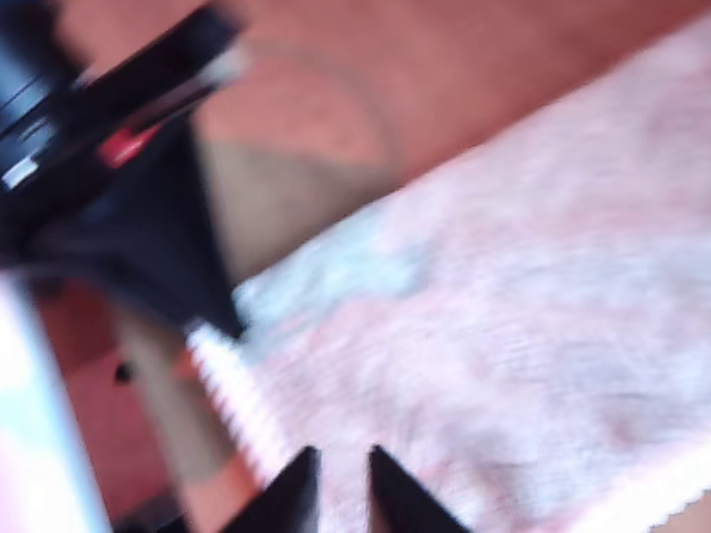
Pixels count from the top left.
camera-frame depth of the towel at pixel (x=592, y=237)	255 mm
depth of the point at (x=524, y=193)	268 mm
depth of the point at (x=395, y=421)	237 mm
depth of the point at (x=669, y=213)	253 mm
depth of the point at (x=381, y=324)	255 mm
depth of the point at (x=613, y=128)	273 mm
